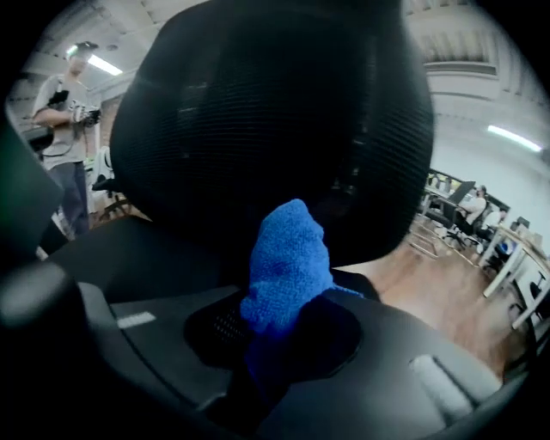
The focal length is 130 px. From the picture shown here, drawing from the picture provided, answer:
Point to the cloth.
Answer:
(287, 262)

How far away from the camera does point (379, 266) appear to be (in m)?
0.878

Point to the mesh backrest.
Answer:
[276, 119]

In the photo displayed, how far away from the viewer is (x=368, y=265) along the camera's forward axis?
35.05 inches

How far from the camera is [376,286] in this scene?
713mm
